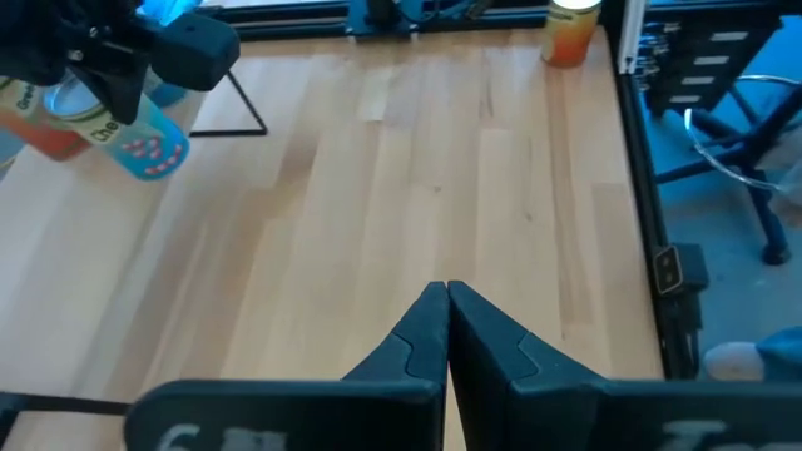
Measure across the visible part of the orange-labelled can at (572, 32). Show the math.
Physical size: about 6.5 cm
Endpoints: (545, 27), (592, 36)
Size in pixels = sqrt((592 - 545)^2 + (36 - 27)^2) = 48 px
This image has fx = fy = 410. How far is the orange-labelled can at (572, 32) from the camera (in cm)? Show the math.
Distance = focal length * physical size / size in pixels = 410 * 6.5 / 48 = 55.5 cm
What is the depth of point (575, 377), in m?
0.059
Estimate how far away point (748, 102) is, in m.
1.374
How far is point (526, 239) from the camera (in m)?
0.492
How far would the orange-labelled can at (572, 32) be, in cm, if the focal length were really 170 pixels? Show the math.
Distance = focal length * physical size / size in pixels = 170 * 6.5 / 48 = 23.0 cm
